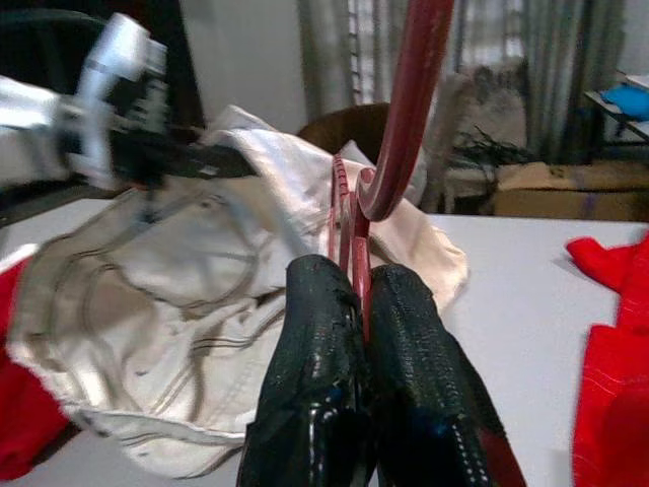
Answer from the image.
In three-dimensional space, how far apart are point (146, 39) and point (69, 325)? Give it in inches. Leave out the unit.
9.9
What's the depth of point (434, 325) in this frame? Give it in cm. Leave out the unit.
7.1
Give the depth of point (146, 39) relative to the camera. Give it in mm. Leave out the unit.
274
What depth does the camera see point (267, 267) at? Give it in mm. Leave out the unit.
403
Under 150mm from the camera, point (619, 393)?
No.
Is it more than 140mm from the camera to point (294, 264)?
No.
